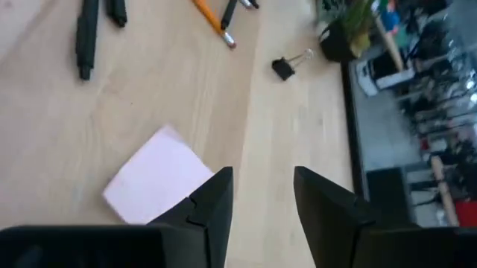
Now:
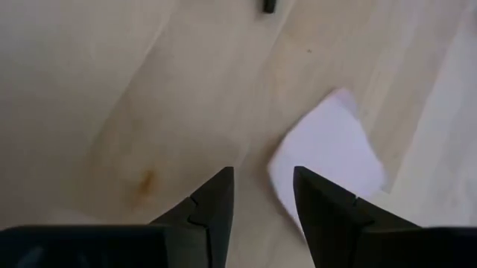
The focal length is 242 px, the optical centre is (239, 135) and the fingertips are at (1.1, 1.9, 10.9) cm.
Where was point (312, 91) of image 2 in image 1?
[140, 131]
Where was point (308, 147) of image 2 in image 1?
[143, 173]
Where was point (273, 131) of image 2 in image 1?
[108, 167]
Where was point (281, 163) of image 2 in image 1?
[119, 190]
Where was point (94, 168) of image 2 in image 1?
out of view
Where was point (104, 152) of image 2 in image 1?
out of view
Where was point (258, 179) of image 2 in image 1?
[98, 207]
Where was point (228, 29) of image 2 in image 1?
[51, 95]
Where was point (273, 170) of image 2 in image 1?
[109, 195]
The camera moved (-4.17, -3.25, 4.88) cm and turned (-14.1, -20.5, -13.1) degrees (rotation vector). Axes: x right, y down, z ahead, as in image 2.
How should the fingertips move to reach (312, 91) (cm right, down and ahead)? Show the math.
Same point in image 1: (140, 131)
Lens distortion: small
Without the rotation = (140, 131) rotated by (14.1, 20.5, 13.1) degrees = (239, 60)
Parallax in x = 239 - 312 = -73 px
Pixels from centre = 239 - 239 = 0 px
Depth = (focal length · move right - pixels from centre · move ahead) / parallax = (242 · (-4.17) - 0 · 4.88) / (-73) = (-1009.14 - 0) / (-73) = -1009.14 / (-73) = 13.8 cm
Right of the camera = (x - centre x) · depth / focal length = (312 - 239) · 13.8 / 242 = 4.2 cm
Down from the camera = (y - centre y) · depth / focal length = (91 - 135) · 13.8 / 242 = -2.5 cm
From the fingertips = (right, down, depth) - fingertips = (4.2, -2.5, 13.8) - (1.1, 1.9, 10.9) = (3.1, -4.4, 2.9) cm
Between the fingers? no
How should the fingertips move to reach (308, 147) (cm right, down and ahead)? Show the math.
Same point in image 1: (143, 173)
Lens distortion: small
Without the rotation = (143, 173) rotated by (14.1, 20.5, 13.1) degrees = (235, 101)
Parallax in x = 235 - 308 = -73 px
Pixels from centre = 235 - 239 = -4 px
Depth = (focal length · move right - pixels from centre · move ahead) / parallax = (242 · (-4.17) - (-4) · 4.88) / (-73) = (-1009.14 - (-19.52)) / (-73) = -989.62 / (-73) = 13.6 cm
Right of the camera = (x - centre x) · depth / focal length = (308 - 239) · 13.6 / 242 = 3.9 cm
Down from the camera = (y - centre y) · depth / focal length = (147 - 135) · 13.6 / 242 = 0.7 cm
From the fingertips = (right, down, depth) - fingertips = (3.9, 0.7, 13.6) - (1.1, 1.9, 10.9) = (2.8, -1.2, 2.7) cm
Between the fingers? no
